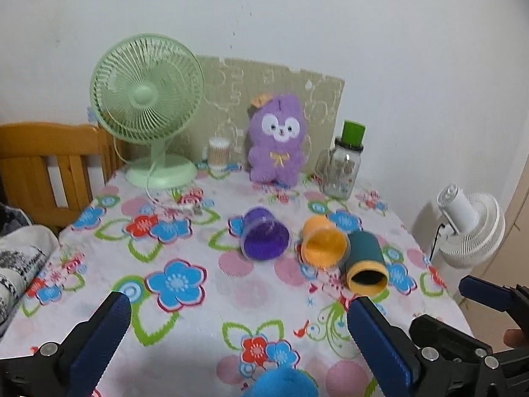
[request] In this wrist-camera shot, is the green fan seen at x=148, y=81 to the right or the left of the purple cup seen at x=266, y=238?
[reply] left
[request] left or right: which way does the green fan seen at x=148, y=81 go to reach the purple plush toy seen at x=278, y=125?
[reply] right
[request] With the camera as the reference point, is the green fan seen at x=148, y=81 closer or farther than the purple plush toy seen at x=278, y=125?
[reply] closer
